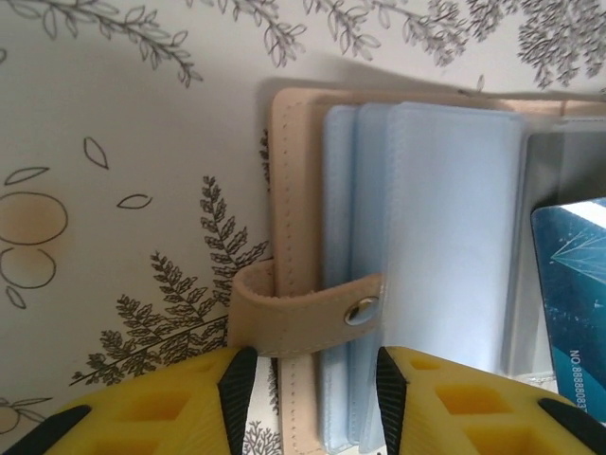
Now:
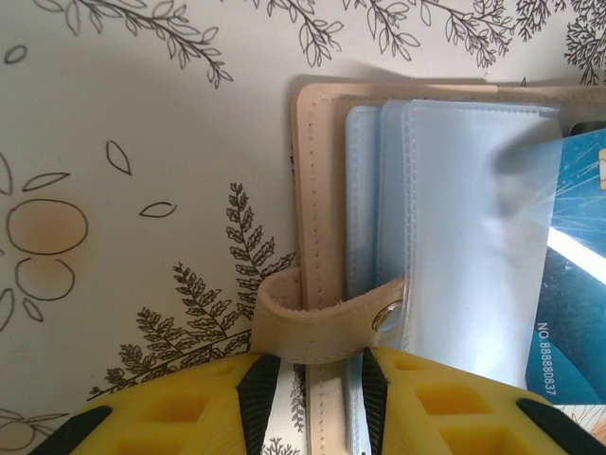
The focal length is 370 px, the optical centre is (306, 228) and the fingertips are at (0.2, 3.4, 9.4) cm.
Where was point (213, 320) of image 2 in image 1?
[190, 307]
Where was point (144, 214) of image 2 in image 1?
[121, 206]
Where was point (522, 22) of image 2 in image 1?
[476, 24]
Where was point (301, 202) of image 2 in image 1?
[275, 198]
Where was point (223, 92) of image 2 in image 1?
[194, 92]
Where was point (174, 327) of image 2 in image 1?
[153, 313]
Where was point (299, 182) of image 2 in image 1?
[273, 180]
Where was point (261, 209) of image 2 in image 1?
[233, 200]
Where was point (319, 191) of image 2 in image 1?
[292, 188]
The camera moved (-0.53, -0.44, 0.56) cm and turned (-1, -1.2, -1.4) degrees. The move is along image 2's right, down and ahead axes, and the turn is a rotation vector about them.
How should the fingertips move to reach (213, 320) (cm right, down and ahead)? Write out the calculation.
Match in image 1: (190, 307)
Lens distortion: small
With the camera's turn undone = (190, 307) rotated by (1, 1.2, 1.4) degrees = (197, 297)
Shift in y = 297 - 320 = -23 px
Pixels from centre = 297 - 228 = 69 px
Depth = (focal length × move down - pixels from centre × move ahead) / shift = (370 × (-0.44) - 69 × 0.56) / (-23) = (-162.8 - 38.64) / (-23) = -201.44 / (-23) = 8.8 cm
Right of the camera = (x - centre x) × depth / focal length = (213 - 306) × 8.8 / 370 = -2.2 cm
Down from the camera = (y - centre y) × depth / focal length = (320 - 228) × 8.8 / 370 = 2.2 cm
Offset = (right, down, depth) - fingertips = (-2.2, 2.2, 8.8) - (0.2, 3.4, 9.4) = (-2.4, -1.2, -0.6) cm
Is that point where the fingertips would close? maybe
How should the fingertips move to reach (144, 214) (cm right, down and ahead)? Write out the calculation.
Match in image 1: (121, 206)
Lens distortion: small
With the camera's turn undone = (121, 206) rotated by (1, 1.2, 1.4) degrees = (131, 195)
Shift in y = 195 - 214 = -19 px
Pixels from centre = 195 - 228 = -33 px
Depth = (focal length × move down - pixels from centre × move ahead) / shift = (370 × (-0.44) - (-33) × 0.56) / (-19) = (-162.8 - (-18.48)) / (-19) = -144.32 / (-19) = 7.6 cm
Right of the camera = (x - centre x) × depth / focal length = (144 - 306) × 7.6 / 370 = -3.3 cm
Down from the camera = (y - centre y) × depth / focal length = (214 - 228) × 7.6 / 370 = -0.3 cm
Offset = (right, down, depth) - fingertips = (-3.3, -0.3, 7.6) - (0.2, 3.4, 9.4) = (-3.5, -3.7, -1.8) cm
Is that point where the fingertips would close? no
